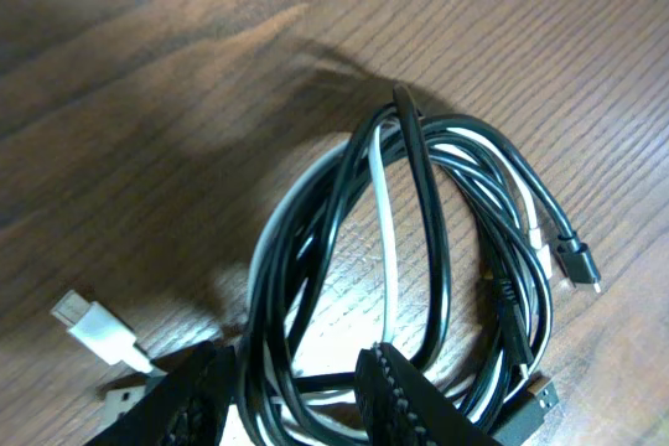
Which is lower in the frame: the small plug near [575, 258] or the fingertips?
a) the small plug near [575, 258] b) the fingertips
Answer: b) the fingertips
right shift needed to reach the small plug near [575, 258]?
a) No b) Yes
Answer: b) Yes
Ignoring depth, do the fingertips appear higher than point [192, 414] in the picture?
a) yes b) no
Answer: a) yes
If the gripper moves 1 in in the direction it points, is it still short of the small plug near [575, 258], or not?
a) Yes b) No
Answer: a) Yes
